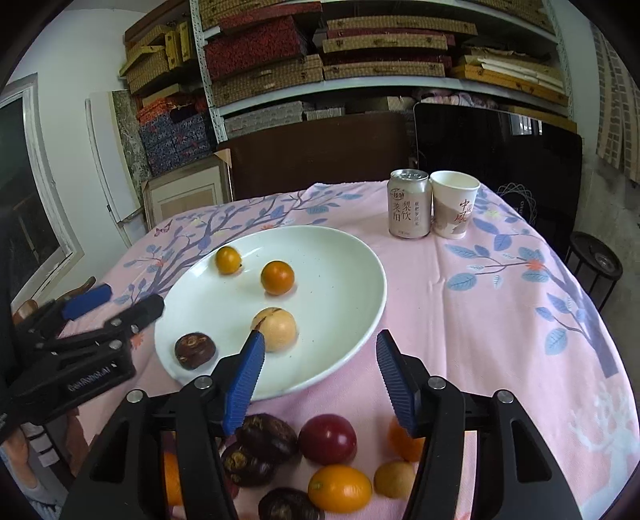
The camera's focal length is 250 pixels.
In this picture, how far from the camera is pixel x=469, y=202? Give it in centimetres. 27.6
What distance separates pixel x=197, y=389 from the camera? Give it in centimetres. 6.7
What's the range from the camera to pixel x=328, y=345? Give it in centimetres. 21.4
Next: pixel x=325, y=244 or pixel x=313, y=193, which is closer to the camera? pixel x=325, y=244
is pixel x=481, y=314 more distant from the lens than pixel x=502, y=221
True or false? False.
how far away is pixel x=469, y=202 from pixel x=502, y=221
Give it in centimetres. 11.1
